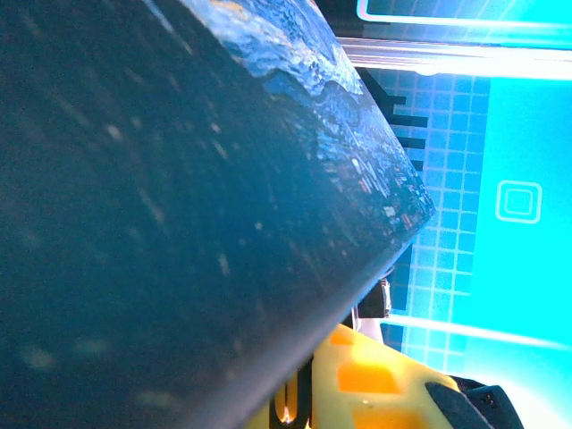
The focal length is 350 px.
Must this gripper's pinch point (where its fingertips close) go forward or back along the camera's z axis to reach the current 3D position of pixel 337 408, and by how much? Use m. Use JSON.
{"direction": "back", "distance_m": 0.036}

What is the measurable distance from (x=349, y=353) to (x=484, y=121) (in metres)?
0.715

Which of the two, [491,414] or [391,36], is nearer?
[491,414]

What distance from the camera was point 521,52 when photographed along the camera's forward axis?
61.9cm

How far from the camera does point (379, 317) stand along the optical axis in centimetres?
21.0

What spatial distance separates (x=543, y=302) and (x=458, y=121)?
0.361m

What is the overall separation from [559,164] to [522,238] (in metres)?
0.151

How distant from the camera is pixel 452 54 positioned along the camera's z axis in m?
0.642

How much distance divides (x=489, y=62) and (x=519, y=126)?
132 millimetres

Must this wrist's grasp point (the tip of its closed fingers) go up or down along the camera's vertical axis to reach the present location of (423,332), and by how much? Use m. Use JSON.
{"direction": "down", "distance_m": 0.184}

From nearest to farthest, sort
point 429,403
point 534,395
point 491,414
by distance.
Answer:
1. point 429,403
2. point 491,414
3. point 534,395

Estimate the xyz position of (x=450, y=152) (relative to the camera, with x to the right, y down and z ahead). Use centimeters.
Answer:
(31.3, -11.7, 65.7)

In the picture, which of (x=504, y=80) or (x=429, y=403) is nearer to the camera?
(x=429, y=403)

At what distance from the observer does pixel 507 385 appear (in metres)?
0.608

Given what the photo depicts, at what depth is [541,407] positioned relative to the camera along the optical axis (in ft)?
1.972

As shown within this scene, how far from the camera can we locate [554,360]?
1.979 ft

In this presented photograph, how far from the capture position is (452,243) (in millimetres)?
642

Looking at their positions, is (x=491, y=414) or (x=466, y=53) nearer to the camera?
(x=491, y=414)

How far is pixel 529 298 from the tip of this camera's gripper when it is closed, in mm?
690

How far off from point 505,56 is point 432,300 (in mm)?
466

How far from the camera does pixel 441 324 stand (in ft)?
2.071

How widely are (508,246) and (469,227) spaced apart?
0.074 meters

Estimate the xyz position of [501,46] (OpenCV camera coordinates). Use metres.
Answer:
(0.392, -0.305, 0.624)

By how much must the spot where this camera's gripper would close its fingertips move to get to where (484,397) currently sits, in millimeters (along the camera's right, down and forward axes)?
(127, 84, 129)

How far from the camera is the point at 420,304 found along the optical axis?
63.9cm

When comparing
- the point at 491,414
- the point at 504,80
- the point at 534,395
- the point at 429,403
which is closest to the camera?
the point at 429,403

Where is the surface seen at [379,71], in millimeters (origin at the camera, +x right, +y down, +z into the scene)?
(186, -282, 688)
